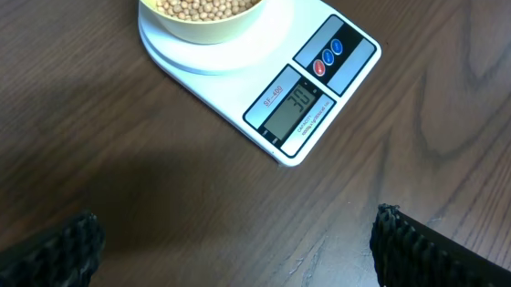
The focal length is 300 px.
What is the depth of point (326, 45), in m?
0.27
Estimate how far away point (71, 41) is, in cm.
29.6
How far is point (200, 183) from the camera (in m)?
0.25
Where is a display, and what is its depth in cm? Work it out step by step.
Location: (301, 99)
Endpoints: (281, 105), (299, 119)
Size in pixels = √((299 - 281)² + (119 - 105)²) = 23 px
Real size ≈ 1.9 cm
Depth = focal length × real size / size in pixels = 300 × 1.9 / 23 = 24.8 cm
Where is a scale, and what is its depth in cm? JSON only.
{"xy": [278, 77], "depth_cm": 26.0}
